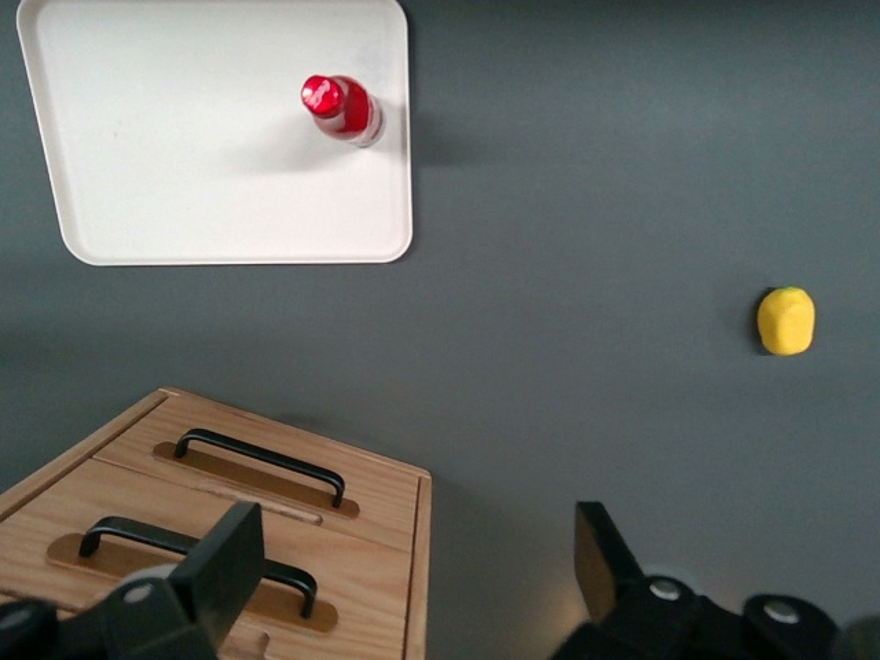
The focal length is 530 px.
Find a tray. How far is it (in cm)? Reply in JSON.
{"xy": [187, 157], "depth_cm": 55.1}
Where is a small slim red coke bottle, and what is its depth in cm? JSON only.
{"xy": [344, 109], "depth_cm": 38.8}
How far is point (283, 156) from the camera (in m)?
0.552
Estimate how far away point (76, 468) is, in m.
0.441
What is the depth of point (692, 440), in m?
0.657
